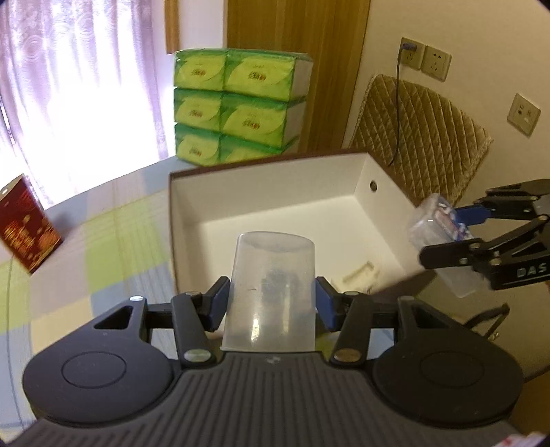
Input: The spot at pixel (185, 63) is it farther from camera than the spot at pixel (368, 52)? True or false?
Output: false
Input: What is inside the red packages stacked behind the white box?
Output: The packages stacked behind the white box are green, not red, and their contents can't be seen.
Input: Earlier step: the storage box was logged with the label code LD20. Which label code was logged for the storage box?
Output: The storage box was logged with the label code LD20.
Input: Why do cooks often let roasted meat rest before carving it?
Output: Resting helps the meat keep more of its juices when it is cut.
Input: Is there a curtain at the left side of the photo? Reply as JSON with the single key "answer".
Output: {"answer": "yes"}
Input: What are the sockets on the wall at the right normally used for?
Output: Plugging in electrical devices
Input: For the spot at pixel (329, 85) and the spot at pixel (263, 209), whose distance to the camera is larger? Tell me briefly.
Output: My answer is the spot at pixel (329, 85).
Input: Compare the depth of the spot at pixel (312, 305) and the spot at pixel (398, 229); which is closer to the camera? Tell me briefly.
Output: The spot at pixel (312, 305), it seems.
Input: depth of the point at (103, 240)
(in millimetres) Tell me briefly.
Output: About 385 mm.
